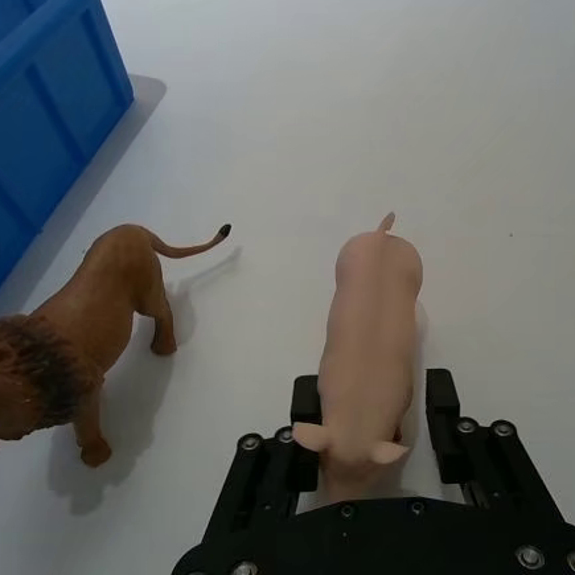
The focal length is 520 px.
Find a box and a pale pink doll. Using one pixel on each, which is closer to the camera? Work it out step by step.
Box: pixel (16, 101), depth ~ 20.5 cm
Pale pink doll: pixel (372, 317), depth ~ 16.6 cm
Depths: 16.6 < 20.5
Closer to the camera: pale pink doll
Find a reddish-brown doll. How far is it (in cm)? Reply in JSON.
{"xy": [83, 323], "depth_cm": 15.0}
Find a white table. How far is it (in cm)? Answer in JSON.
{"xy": [573, 138], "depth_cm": 27.6}
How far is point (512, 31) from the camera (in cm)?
34.3
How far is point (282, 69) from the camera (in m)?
0.315
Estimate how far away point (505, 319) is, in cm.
20.8
